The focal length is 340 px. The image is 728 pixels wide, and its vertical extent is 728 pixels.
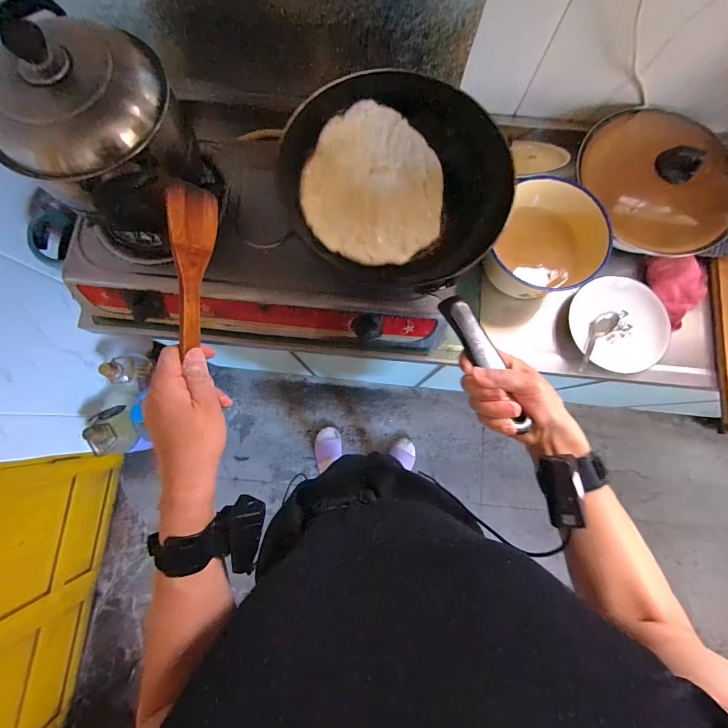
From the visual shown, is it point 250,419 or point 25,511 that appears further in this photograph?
point 250,419

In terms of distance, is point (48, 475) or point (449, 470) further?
point (449, 470)

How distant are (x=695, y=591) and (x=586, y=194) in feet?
5.600

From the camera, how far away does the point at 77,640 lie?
4.257 feet

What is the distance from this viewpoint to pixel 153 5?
0.581 m

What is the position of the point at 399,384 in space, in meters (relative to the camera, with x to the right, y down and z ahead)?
(0.150, 0.086, 1.454)

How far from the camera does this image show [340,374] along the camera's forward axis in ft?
4.846

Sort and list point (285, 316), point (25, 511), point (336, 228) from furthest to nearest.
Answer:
1. point (25, 511)
2. point (285, 316)
3. point (336, 228)

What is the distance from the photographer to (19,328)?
3.159 feet

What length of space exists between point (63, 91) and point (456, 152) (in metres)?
0.523

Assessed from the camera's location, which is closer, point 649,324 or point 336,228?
point 336,228

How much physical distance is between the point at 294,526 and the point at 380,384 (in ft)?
3.544

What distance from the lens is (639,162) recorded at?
74.0 cm

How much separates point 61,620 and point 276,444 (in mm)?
924

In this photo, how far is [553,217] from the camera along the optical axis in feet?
2.187

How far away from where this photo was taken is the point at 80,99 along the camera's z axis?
0.430 meters

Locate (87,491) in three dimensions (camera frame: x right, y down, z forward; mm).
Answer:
(-1005, 462, 1254)

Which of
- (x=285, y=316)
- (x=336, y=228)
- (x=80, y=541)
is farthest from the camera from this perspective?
(x=80, y=541)

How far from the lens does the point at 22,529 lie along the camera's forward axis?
1031 mm

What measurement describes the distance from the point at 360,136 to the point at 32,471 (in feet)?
4.287

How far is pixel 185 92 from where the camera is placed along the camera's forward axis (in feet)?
2.224

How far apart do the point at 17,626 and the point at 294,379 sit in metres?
1.136

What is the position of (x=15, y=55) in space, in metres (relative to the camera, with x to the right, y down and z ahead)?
(-0.401, -0.355, 0.397)
